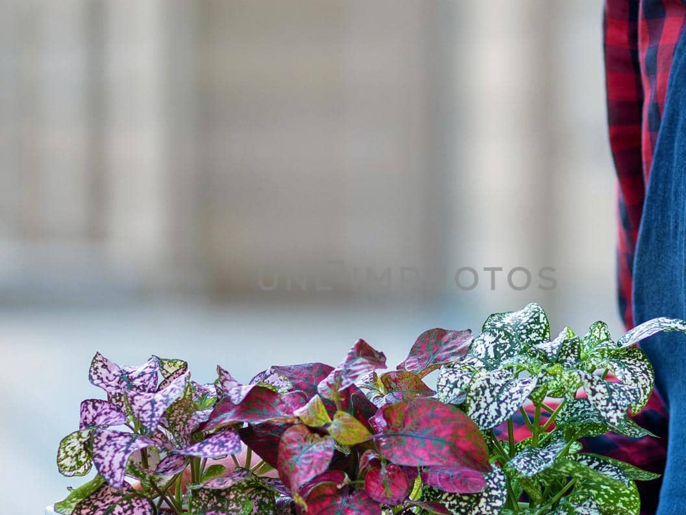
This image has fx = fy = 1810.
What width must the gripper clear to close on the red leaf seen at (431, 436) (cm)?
~3.6 cm.
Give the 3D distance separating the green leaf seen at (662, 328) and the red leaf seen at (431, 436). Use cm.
~14.5 cm.
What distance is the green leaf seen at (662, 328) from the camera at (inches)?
~40.3 in.
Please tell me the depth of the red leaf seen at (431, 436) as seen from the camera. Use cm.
~99.7 cm.
